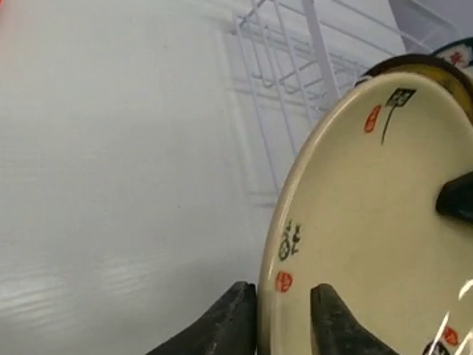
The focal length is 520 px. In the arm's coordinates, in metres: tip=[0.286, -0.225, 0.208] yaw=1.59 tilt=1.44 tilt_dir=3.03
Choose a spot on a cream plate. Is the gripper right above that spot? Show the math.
Cream plate: pixel (357, 227)
Where the gripper would land: (282, 290)
Gap right in the picture ≈ 0.038 m
Gap up in the picture ≈ 0.035 m
Picture right, in the arm's axes = (cos(yaw), sin(yaw)) = (cos(1.59), sin(1.59)) = (-0.019, 1.000)
Picture up, in the arm's axes = (-sin(yaw), cos(yaw)) = (-1.000, -0.019)
Move = gap right × picture right + gap up × picture up = 0.038 × (-0.019, 1.000) + 0.035 × (-1.000, -0.019) = (-0.036, 0.037) m
Target = tip + move = (0.286, -0.225) + (-0.036, 0.037) = (0.250, -0.188) m
Length of the move = √((-0.036)² + 0.037²) = 0.052 m
Lined up (within 0.02 m)? 0.052 ≥ 0.02, so no
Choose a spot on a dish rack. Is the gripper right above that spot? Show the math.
Dish rack: pixel (301, 73)
Where the gripper would land: (282, 290)
Gap right in the picture ≈ 0.190 m
Gap up in the picture ≈ 0.354 m
Picture right, in the arm's axes = (cos(yaw), sin(yaw)) = (cos(1.59), sin(1.59)) = (-0.019, 1.000)
Picture up, in the arm's axes = (-sin(yaw), cos(yaw)) = (-1.000, -0.019)
Move = gap right × picture right + gap up × picture up = 0.190 × (-0.019, 1.000) + 0.354 × (-1.000, -0.019) = (-0.358, 0.183) m
Target = tip + move = (0.286, -0.225) + (-0.358, 0.183) = (-0.072, -0.042) m
Length of the move = √((-0.358)² + 0.183²) = 0.402 m
Lined up (within 0.02 m)? 0.402 ≥ 0.02, so no
